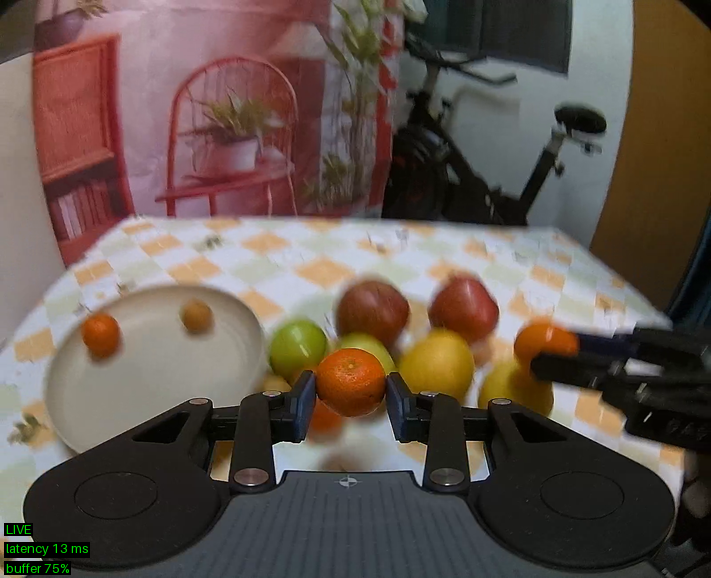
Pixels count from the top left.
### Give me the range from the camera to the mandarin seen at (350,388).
14.5 centimetres

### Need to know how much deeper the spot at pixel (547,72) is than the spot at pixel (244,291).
65.4 centimetres

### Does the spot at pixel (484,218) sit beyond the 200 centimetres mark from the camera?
No

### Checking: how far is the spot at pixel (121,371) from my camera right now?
22.6 centimetres

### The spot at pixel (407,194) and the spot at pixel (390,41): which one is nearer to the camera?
The spot at pixel (390,41)

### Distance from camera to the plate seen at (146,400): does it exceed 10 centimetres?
Yes

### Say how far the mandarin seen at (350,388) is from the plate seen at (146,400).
17.0 centimetres

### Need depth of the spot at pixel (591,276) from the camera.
44.6 centimetres

